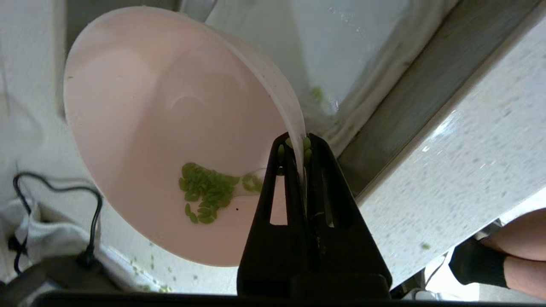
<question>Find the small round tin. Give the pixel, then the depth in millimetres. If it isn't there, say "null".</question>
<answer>null</answer>
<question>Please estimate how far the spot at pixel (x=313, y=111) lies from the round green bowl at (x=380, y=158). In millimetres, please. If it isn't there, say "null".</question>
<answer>null</answer>
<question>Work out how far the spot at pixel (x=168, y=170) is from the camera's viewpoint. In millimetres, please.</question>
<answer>183</answer>
